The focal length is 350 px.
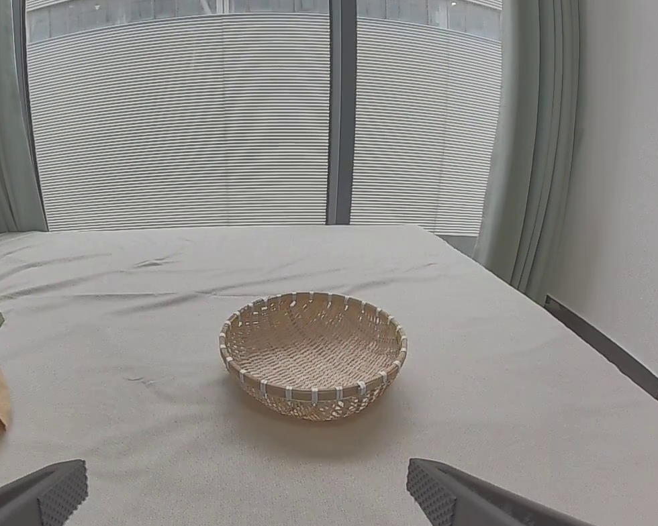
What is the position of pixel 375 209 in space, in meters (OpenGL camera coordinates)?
(0.204, 0.230, -1.528)

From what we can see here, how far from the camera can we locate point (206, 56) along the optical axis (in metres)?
1.27

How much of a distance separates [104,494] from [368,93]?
1496 mm

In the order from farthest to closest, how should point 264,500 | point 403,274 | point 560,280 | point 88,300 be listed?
1. point 560,280
2. point 403,274
3. point 88,300
4. point 264,500

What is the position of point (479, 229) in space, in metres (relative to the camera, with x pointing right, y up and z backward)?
(0.697, 0.159, -1.596)

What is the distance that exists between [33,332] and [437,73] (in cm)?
165.5

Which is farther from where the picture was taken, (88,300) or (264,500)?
(88,300)

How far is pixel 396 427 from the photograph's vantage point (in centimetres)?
43.3

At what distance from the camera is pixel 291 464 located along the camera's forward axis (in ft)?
1.18

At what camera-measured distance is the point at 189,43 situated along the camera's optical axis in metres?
1.24

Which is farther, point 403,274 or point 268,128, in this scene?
point 268,128

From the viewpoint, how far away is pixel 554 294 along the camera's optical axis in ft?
5.22

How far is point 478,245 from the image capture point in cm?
161.2

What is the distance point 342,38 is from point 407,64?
0.28 metres

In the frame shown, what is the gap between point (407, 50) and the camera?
133.8 centimetres

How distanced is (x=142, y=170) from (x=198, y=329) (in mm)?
1045

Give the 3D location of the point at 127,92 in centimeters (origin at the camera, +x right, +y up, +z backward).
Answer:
(-81.0, 74.6, -122.7)

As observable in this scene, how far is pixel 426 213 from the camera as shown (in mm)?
1573

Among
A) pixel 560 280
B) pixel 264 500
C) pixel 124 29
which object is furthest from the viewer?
pixel 560 280

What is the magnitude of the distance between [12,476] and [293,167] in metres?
1.43

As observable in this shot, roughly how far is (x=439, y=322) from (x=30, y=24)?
195.1 centimetres

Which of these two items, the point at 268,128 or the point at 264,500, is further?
the point at 268,128

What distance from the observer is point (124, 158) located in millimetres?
1302
